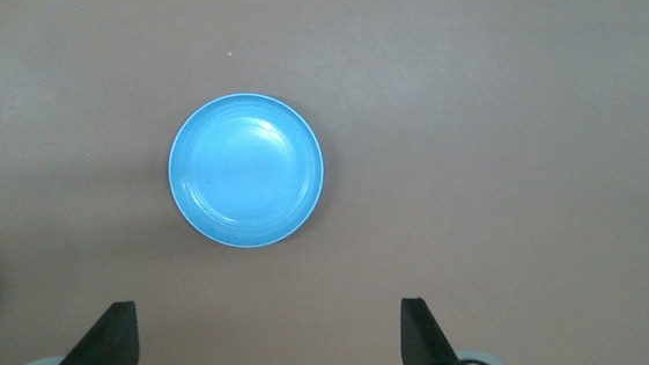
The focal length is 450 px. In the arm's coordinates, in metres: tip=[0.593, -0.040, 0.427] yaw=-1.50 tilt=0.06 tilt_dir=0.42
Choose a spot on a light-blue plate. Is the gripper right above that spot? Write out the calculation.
Light-blue plate: at (245, 172)
Where the gripper would land: (295, 172)
Error right in the image ≈ -0.064 m
Error up in the image ≈ 0.001 m
Image right, in the arm's axes = (cos(yaw), sin(yaw)) = (cos(-1.50), sin(-1.50)) = (0.071, -0.997)
Image up, in the arm's axes = (-sin(yaw), cos(yaw)) = (0.997, 0.071)
Move = error right · image right + error up · image up = -0.064 · (0.071, -0.997) + 0.001 · (0.997, 0.071) = (-0.004, 0.064) m
Goal = tip + move = (0.593, -0.040) + (-0.004, 0.064) = (0.589, 0.024) m
Distance to move = √((-0.004)² + 0.064²) = 0.064 m
Lined up (within 0.02 m)? 0.064 ≥ 0.02, so no
